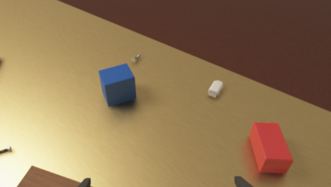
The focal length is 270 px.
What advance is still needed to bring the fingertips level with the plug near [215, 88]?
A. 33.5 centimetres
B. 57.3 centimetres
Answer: A. 33.5 centimetres
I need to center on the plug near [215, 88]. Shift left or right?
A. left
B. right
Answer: B. right
